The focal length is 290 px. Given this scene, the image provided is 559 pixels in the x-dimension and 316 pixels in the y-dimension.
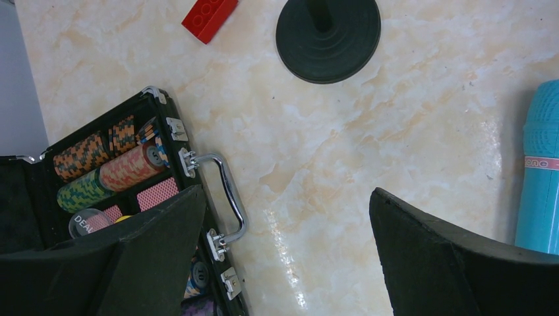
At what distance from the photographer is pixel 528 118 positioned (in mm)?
232

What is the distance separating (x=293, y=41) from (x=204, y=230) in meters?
0.221

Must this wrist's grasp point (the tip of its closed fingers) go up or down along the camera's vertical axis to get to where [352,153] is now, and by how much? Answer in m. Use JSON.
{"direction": "up", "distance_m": 0.025}

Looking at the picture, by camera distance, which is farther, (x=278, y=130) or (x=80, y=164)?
(x=80, y=164)

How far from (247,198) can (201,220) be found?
0.599ft

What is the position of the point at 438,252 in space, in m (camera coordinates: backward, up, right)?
(-0.080, -0.027, 0.044)

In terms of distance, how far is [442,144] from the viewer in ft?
0.888

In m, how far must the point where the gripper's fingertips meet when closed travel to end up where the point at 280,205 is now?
0.171

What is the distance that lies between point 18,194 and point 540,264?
0.497m

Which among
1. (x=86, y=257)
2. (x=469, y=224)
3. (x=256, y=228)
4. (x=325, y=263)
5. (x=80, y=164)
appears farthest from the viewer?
(x=80, y=164)

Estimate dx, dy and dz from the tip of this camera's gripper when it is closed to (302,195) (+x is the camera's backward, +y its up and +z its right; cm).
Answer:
(-16.0, -2.2, 2.0)

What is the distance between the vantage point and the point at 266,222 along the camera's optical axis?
321 mm

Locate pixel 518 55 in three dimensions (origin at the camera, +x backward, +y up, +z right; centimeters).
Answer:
(-25.4, 9.3, 21.2)

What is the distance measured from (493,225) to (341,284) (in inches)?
6.02

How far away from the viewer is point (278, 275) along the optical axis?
31.5 cm

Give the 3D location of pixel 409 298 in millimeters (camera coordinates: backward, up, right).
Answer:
(-100, -50, 44)

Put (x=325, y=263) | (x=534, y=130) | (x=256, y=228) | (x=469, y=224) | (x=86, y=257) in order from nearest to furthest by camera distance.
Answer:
(x=86, y=257), (x=534, y=130), (x=469, y=224), (x=325, y=263), (x=256, y=228)

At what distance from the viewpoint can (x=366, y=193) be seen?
0.290 m

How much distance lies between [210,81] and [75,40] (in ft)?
0.794

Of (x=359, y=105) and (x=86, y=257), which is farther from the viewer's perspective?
(x=359, y=105)

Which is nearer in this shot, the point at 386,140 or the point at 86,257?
the point at 86,257

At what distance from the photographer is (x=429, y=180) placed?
0.897ft

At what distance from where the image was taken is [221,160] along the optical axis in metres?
0.329

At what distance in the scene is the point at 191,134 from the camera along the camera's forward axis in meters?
0.352

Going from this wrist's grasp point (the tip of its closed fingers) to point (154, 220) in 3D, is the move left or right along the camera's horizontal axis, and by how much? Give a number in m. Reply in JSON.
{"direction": "left", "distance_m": 0.044}

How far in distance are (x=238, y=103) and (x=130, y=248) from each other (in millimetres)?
271

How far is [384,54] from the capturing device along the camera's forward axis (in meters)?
0.288
